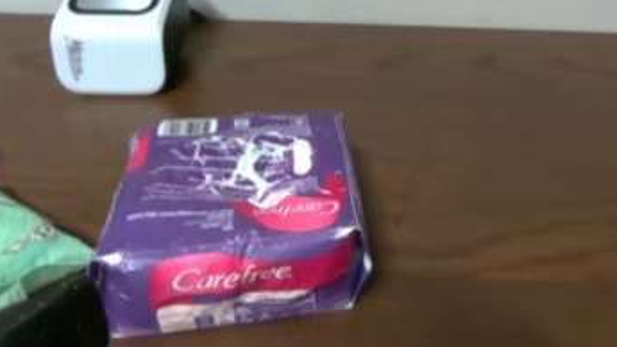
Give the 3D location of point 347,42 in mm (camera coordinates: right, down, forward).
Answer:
(39, -129, 559)

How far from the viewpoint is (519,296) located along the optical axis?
11.91 inches

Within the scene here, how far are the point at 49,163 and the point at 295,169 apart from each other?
200 mm

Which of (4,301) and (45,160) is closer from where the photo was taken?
(4,301)

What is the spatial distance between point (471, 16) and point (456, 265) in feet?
1.11

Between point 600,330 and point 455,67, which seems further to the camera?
point 455,67

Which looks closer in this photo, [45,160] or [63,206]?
[63,206]

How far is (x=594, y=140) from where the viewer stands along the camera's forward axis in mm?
411

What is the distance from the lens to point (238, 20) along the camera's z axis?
1.990 ft

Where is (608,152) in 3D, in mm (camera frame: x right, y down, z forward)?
(218, -14, 397)

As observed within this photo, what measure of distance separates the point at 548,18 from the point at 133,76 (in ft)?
1.32

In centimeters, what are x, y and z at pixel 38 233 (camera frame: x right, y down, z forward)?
(-13.5, 2.9, 31.8)

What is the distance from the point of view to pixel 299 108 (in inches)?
18.25

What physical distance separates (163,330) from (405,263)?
128 mm

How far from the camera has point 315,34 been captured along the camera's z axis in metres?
0.57

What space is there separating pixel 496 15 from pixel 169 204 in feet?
1.37

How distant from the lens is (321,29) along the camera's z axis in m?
0.58

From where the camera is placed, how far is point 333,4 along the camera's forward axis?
0.58 metres

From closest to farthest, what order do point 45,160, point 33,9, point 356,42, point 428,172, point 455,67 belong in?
point 428,172 < point 45,160 < point 455,67 < point 356,42 < point 33,9

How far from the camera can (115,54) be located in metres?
0.46

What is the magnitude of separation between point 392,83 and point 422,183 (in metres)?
0.14

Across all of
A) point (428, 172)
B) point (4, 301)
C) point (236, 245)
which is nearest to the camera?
point (236, 245)

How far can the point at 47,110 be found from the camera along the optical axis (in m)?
0.48
